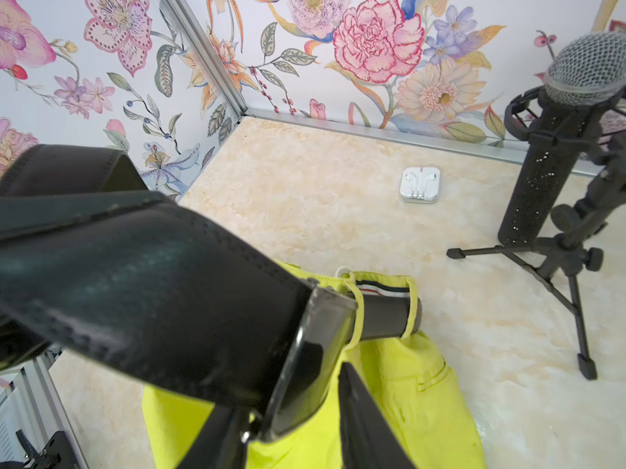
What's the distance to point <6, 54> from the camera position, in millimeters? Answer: Point <6, 54> sits about 421 mm away.
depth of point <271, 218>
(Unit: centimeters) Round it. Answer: Approximately 55 cm.
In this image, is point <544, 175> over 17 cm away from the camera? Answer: yes
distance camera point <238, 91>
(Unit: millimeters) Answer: About 750 mm from the camera.
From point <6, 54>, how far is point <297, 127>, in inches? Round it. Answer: Looks like 21 in.
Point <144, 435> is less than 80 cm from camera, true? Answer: yes
